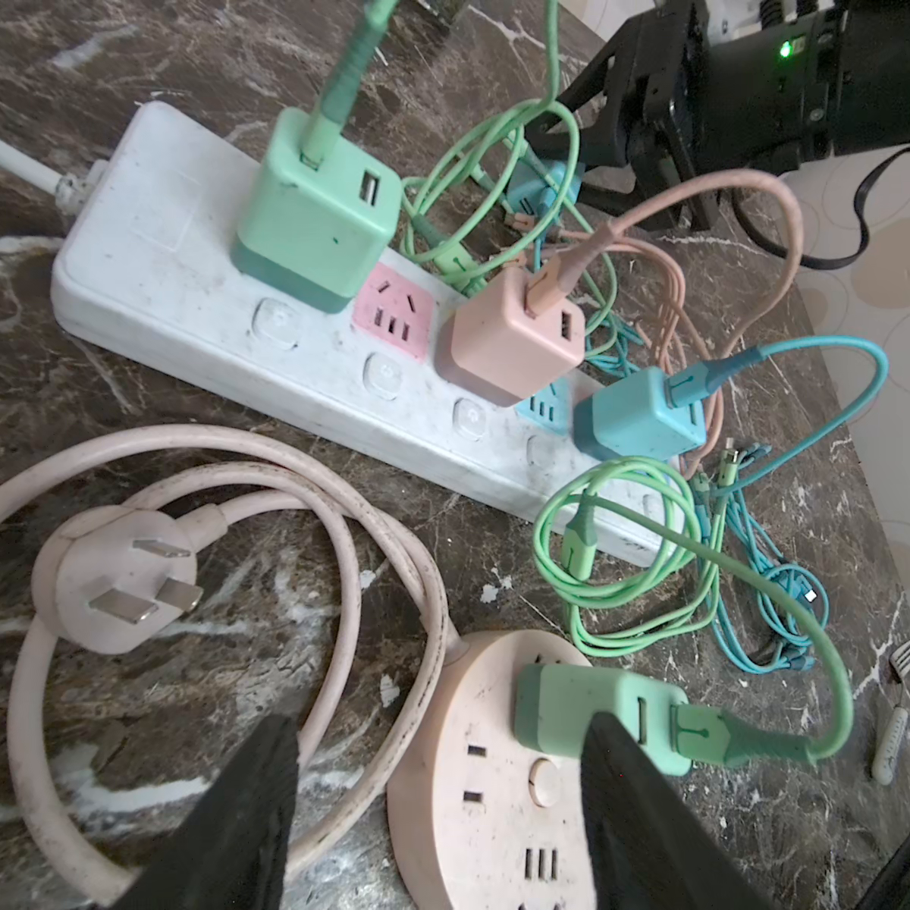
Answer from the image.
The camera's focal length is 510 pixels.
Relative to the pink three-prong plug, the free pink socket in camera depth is farther.
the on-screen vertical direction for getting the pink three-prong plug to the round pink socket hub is down
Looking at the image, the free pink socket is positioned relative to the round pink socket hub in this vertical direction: up.
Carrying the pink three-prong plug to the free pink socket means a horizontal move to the right in the frame.
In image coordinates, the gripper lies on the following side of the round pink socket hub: left.
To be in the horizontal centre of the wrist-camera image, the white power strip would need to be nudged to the right.
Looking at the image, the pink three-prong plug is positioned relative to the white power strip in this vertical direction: down.
